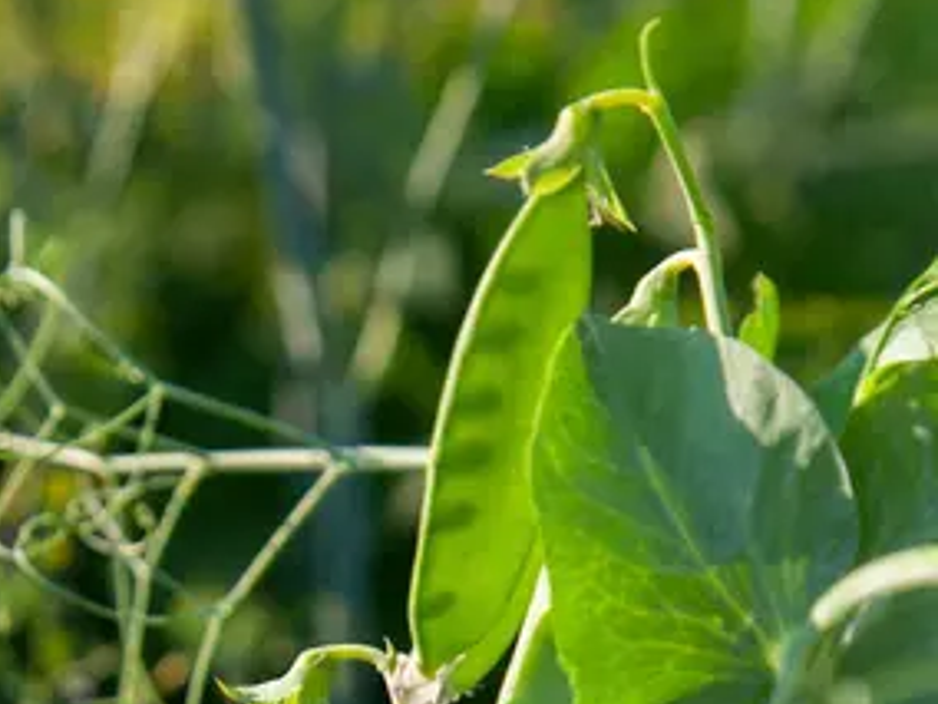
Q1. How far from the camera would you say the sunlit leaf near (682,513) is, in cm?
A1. 45.4

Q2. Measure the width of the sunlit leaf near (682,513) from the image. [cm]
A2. 3.9

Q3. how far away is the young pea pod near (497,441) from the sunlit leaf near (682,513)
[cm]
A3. 3.8

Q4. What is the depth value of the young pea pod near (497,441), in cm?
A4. 48.3

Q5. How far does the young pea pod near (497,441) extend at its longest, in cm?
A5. 6.8

